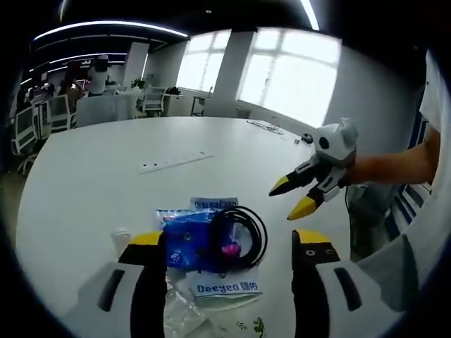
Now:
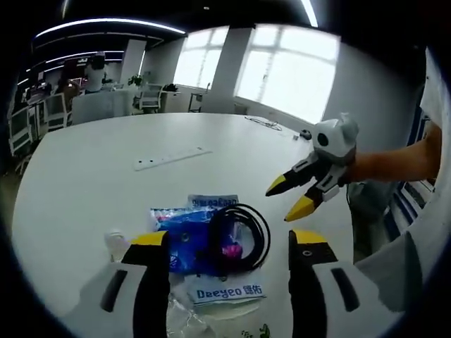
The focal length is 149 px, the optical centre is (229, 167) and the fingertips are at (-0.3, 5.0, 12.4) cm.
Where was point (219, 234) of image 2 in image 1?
[220, 234]
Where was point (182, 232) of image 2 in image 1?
[185, 232]
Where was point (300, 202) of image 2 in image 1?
[302, 202]
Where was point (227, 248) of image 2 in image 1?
[226, 247]
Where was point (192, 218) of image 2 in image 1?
[194, 219]
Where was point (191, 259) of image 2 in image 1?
[193, 256]
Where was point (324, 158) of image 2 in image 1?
[325, 161]
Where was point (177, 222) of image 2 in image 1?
[181, 222]
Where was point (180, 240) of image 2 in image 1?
[183, 239]
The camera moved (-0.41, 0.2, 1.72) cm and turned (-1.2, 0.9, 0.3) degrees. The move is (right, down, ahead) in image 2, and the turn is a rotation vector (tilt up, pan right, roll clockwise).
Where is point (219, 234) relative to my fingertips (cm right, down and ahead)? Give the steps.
Match in image 1: (220, 234)
Lens distortion: small
Without the rotation = (220, 234) rotated by (1.2, -0.9, -0.3) degrees = (218, 230)
Shift in y = 230 - 234 = -4 px, too small to triangulate
Depth ≈ 19.8 cm
Right of the camera ≈ -1.4 cm
Down from the camera ≈ 9.6 cm
Offset = (right, down, depth) - fingertips = (-1.4, 9.6, 19.8) - (-0.3, 5.0, 12.4) = (-1.1, 4.6, 7.4) cm
Between the fingers? no
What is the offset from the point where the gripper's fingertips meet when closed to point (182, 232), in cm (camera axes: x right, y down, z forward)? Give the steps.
Match in image 1: (185, 232)
Lens distortion: small
Without the rotation = (185, 232) rotated by (1.2, -0.9, -0.3) degrees = (183, 229)
Shift in y = 229 - 232 = -3 px, too small to triangulate
Depth ≈ 17.7 cm
Right of the camera ≈ -6.3 cm
Down from the camera ≈ 8.7 cm
Offset = (right, down, depth) - fingertips = (-6.3, 8.7, 17.7) - (-0.3, 5.0, 12.4) = (-6.0, 3.7, 5.3) cm
Between the fingers? no
